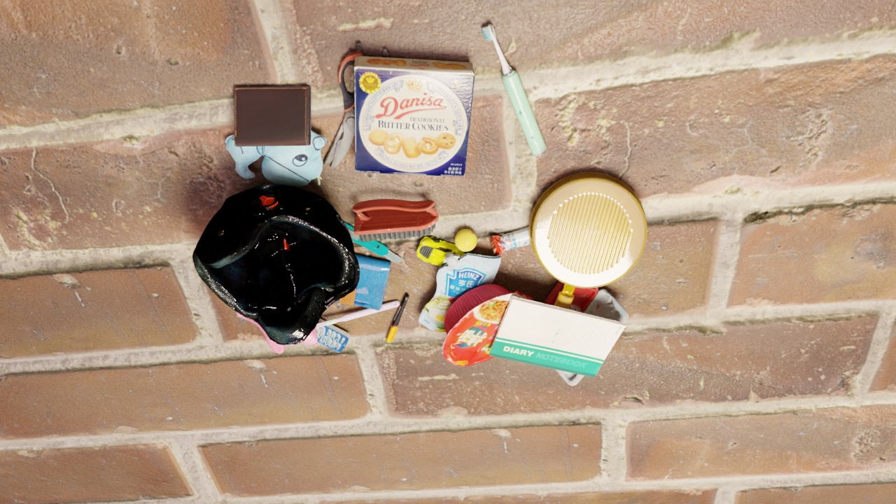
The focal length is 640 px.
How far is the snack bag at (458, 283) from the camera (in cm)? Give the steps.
Edges: (499, 256), (427, 328)
Real span across the view ≈ 18.9 cm
Span in pixels = √((499 - 427)² + (328 - 256)²) = 102 px
Depth = focal length · real span / span in pixels = 640 · 18.9 / 102 = 118.6 cm
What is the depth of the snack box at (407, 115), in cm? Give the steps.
Edges: (414, 58), (414, 173)
Real span across the view ≈ 18.1 cm
Span in pixels = 173 - 58 = 115 px
Depth = focal length · real span / span in pixels = 640 · 18.1 / 115 = 100.7 cm
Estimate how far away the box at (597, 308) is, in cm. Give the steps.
Edges: (560, 284), (560, 377)
Real span across the view ≈ 17.6 cm
Span in pixels = 377 - 284 = 93 px
Depth = focal length · real span / span in pixels = 640 · 17.6 / 93 = 121.1 cm
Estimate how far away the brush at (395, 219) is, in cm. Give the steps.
Edges: (354, 221), (438, 215)
Real span across the view ≈ 14.4 cm
Span in pixels = √((438 - 354)² + (221 - 215)²) = 84 px
Depth = focal length · real span / span in pixels = 640 · 14.4 / 84 = 109.7 cm
